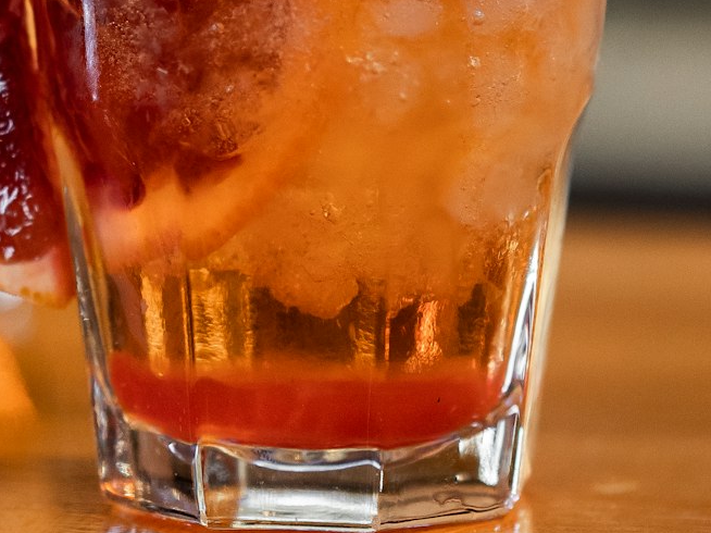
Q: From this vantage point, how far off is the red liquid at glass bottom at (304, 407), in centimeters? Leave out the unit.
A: 46
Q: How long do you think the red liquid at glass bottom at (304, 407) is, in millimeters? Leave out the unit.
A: 54
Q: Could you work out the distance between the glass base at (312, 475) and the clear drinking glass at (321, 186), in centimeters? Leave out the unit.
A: 4
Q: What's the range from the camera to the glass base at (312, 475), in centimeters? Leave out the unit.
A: 46
